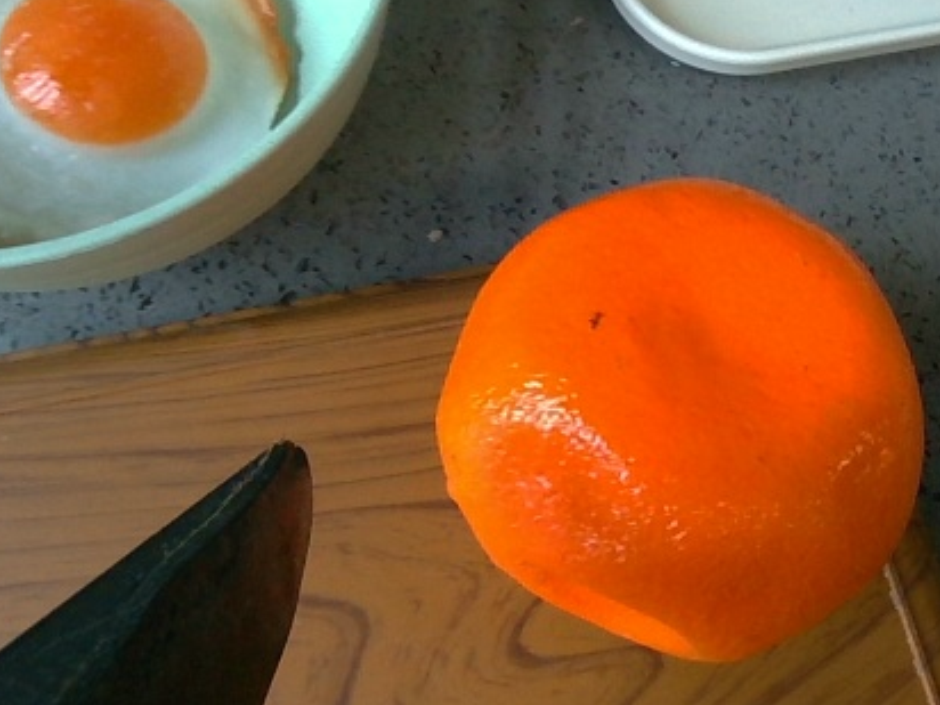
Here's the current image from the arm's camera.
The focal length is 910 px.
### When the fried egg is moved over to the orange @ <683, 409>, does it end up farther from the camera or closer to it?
Closer

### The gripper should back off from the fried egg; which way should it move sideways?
Right

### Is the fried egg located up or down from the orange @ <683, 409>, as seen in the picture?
Up

